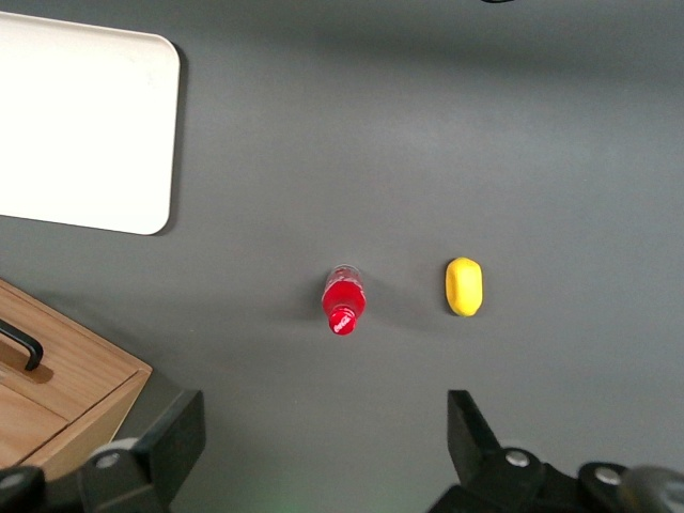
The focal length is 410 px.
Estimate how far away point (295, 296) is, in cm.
59.4
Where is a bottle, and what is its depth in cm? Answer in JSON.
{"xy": [343, 294], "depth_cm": 45.6}
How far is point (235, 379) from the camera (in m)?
0.61
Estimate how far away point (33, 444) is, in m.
0.42
